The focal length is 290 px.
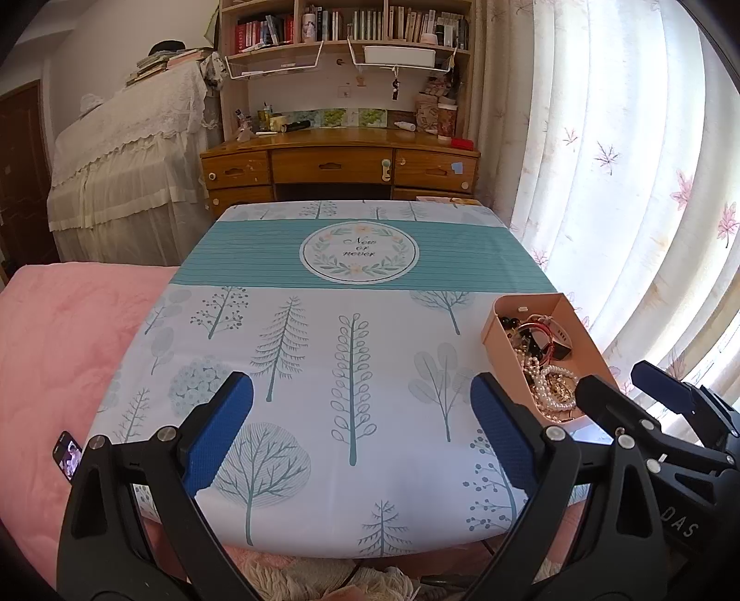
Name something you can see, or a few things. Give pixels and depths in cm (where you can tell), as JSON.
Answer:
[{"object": "wooden desk", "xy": [340, 164], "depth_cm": 104.4}, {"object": "pink bed cover", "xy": [60, 351]}, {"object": "phone", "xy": [69, 455]}, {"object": "curtain", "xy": [624, 185]}, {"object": "white-and-teal tree-print cloth", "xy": [351, 296], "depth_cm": 39.4}]

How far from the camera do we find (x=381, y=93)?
1.278 meters

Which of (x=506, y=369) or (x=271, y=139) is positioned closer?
(x=506, y=369)

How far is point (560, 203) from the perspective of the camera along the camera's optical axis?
56.3 centimetres

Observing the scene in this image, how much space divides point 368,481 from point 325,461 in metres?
0.043

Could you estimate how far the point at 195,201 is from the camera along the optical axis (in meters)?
1.150

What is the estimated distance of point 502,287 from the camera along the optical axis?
413 mm

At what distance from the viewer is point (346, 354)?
0.316m

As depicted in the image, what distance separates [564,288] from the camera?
543 mm

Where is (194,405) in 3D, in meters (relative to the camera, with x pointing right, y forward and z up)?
(-0.183, 0.251, -0.125)

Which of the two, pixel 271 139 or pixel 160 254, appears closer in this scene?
pixel 271 139

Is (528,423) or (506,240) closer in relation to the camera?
(528,423)

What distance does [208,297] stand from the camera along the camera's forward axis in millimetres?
389

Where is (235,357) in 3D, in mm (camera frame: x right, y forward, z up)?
(-151, 306, -79)

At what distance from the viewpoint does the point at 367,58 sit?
0.932 m

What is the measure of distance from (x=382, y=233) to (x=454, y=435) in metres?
0.390

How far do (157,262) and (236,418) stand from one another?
156.2 centimetres

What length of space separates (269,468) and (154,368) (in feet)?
0.668
